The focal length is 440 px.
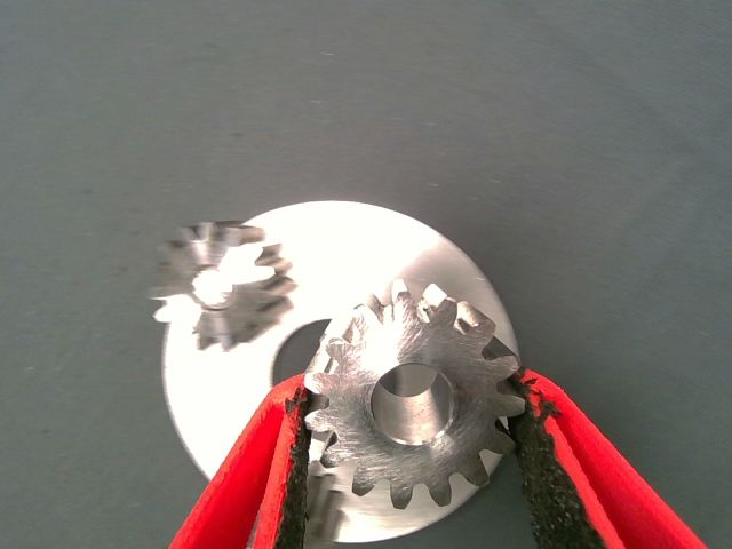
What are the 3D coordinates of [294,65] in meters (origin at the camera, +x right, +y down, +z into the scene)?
(-0.029, -0.076, 0.164)

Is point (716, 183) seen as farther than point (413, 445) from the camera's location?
Yes

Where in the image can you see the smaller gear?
(406, 406)

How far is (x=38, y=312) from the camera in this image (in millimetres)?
179

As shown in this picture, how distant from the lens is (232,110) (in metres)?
0.17

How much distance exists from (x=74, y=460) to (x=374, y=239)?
0.16 meters

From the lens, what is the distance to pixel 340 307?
16.4cm

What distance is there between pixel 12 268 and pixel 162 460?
0.10 meters

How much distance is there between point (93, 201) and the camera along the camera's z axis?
174 millimetres

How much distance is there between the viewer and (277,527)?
6.1 centimetres

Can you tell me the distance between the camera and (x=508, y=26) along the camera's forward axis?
0.514ft

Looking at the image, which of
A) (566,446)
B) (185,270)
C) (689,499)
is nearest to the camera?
(566,446)

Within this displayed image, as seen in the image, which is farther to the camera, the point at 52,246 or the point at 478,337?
the point at 52,246

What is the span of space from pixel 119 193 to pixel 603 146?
185mm

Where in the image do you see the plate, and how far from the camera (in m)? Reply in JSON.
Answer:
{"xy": [379, 247], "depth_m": 0.161}

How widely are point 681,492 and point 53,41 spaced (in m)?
0.30

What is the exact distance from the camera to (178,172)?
0.562 feet

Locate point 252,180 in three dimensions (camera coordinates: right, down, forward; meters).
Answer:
(-0.046, -0.034, 0.169)

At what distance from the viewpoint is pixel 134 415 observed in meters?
0.18
